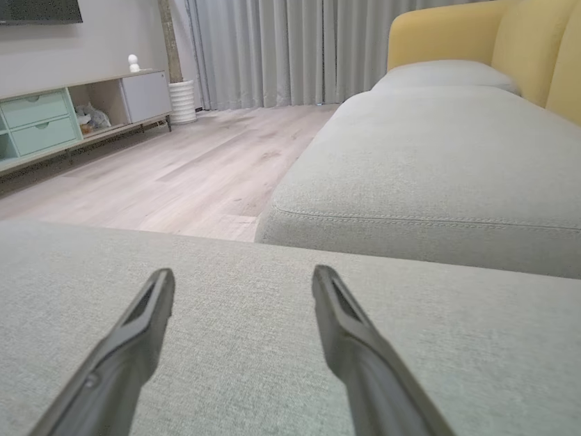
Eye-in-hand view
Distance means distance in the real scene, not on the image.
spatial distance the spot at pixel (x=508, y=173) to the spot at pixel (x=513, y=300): 32.3 centimeters
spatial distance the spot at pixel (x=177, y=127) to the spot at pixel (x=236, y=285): 322.1 centimeters
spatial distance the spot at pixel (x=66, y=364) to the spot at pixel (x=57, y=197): 182.9 centimeters
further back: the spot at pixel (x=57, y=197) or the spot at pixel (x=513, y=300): The spot at pixel (x=57, y=197)
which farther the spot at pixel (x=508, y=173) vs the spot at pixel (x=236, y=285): The spot at pixel (x=508, y=173)
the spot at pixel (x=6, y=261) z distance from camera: 30.8 centimeters
